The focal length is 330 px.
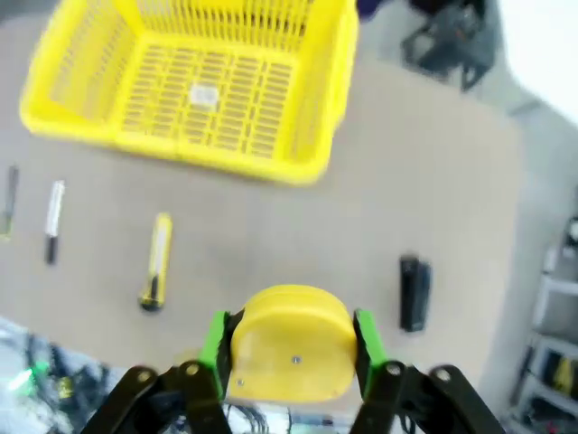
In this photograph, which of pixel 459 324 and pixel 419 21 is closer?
pixel 459 324

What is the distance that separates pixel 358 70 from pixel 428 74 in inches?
41.55

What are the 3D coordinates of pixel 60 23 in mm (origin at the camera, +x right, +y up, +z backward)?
(-274, 241, -268)

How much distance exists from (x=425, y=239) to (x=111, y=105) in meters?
0.546

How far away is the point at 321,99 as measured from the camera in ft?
1.065

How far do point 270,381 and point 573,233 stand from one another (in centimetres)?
240.3

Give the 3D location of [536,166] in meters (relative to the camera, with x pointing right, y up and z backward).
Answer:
(1.542, 0.366, -1.616)

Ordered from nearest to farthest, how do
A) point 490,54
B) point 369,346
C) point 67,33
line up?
1. point 369,346
2. point 67,33
3. point 490,54

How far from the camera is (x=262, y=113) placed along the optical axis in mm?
478

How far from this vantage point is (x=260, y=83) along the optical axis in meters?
0.476

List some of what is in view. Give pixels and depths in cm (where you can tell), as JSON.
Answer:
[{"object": "tape measure", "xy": [293, 344], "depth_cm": 12.2}, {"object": "basket", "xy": [108, 126]}]

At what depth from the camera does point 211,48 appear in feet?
1.526

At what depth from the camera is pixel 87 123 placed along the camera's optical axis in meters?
0.385

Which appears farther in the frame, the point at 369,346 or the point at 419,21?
the point at 419,21

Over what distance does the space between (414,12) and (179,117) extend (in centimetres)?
170.7

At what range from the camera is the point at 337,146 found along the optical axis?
19.40 inches

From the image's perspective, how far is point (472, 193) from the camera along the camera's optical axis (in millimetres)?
520

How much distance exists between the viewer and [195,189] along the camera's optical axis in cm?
47.1
